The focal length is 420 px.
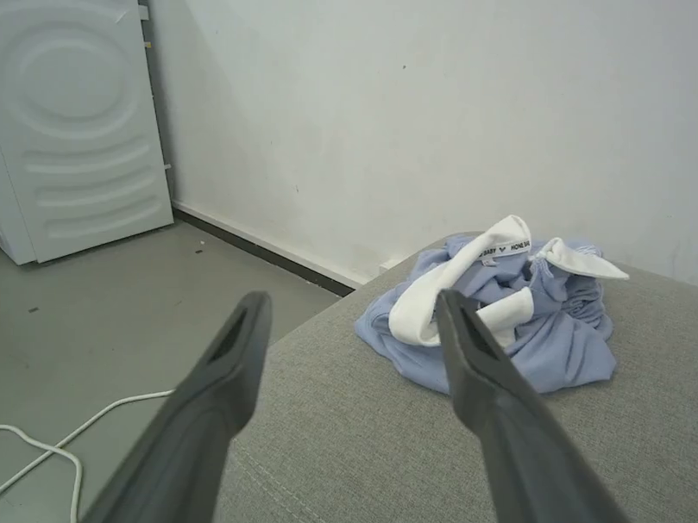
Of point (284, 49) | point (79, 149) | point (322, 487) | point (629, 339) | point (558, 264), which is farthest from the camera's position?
point (79, 149)

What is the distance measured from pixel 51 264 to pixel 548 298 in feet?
5.073

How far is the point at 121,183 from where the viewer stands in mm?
1403

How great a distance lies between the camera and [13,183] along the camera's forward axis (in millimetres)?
1188

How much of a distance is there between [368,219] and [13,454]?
0.818m

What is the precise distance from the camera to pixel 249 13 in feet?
3.365

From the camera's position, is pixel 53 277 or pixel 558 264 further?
pixel 53 277

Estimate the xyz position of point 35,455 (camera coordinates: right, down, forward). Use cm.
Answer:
(-54.8, 34.0, 76.4)

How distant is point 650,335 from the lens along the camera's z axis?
1.222ft

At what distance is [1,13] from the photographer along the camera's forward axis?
1.025m

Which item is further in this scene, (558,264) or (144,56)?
(144,56)

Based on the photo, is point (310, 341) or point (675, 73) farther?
point (675, 73)

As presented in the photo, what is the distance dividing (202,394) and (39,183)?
57.80 inches

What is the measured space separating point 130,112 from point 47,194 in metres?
0.348

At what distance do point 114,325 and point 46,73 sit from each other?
0.712m

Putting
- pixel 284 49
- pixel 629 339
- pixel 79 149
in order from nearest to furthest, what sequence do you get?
1. pixel 629 339
2. pixel 284 49
3. pixel 79 149

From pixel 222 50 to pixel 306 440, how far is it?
1.137 metres

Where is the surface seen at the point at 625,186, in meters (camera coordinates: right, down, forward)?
(0.426, -0.115, 0.625)

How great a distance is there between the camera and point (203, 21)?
1.163m

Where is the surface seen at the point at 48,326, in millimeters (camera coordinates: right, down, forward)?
(-761, 164, 1106)

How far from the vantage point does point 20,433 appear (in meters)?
0.802

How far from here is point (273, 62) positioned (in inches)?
40.68

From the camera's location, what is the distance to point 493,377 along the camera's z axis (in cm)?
7.5
